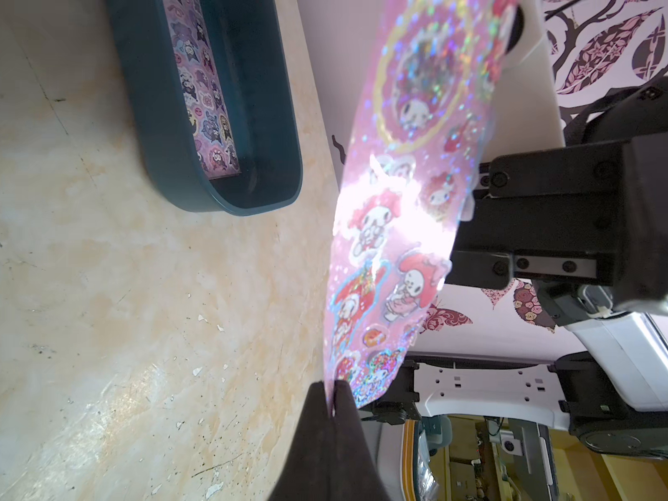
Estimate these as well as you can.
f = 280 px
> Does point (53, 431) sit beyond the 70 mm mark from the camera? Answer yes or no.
yes
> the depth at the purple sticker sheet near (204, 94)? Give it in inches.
10.3 in
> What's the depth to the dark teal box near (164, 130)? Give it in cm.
18.8 cm
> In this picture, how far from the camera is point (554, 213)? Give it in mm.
143 mm
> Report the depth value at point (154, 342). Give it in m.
0.215 m
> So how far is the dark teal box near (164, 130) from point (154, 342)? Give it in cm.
14.9 cm
